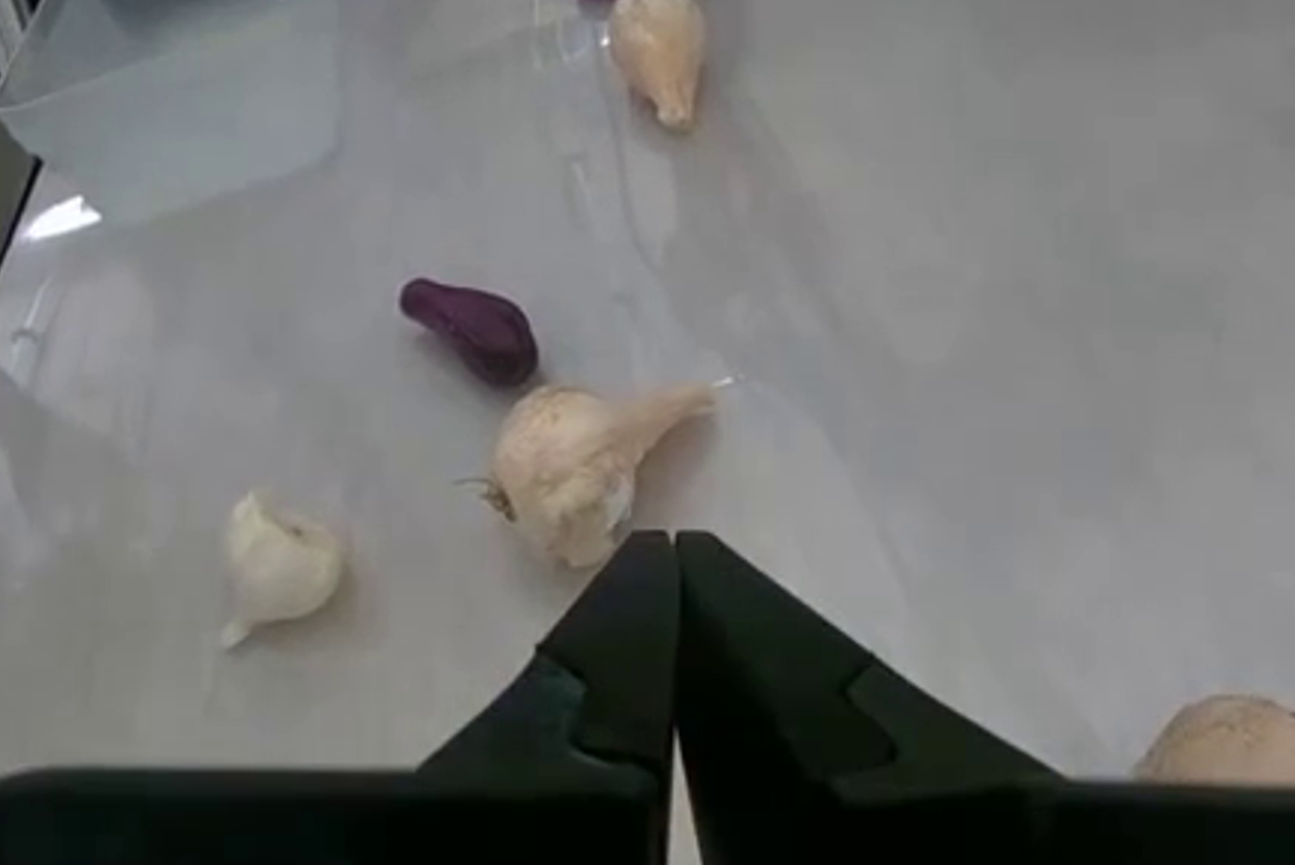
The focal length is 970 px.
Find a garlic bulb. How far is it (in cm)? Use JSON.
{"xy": [279, 546], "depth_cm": 24.8}
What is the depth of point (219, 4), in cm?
51.0
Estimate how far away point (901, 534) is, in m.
0.237
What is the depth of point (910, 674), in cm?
21.4
